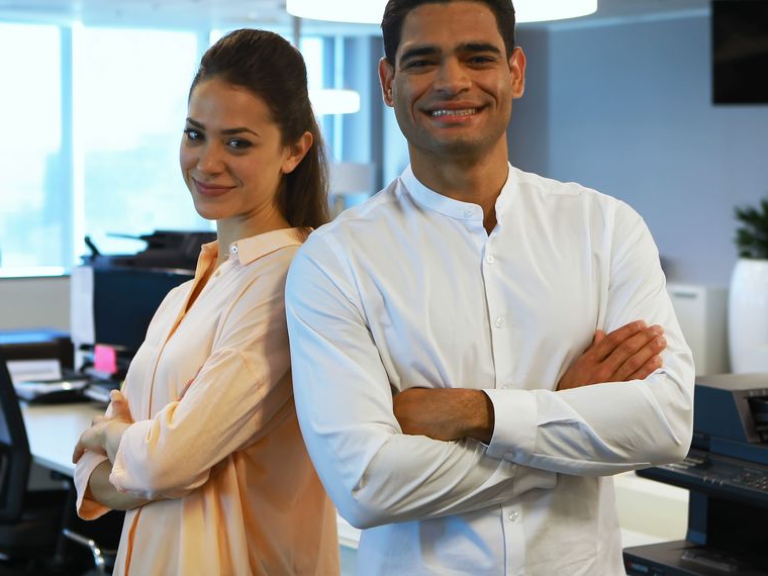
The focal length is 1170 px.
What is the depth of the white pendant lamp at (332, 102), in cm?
757.4
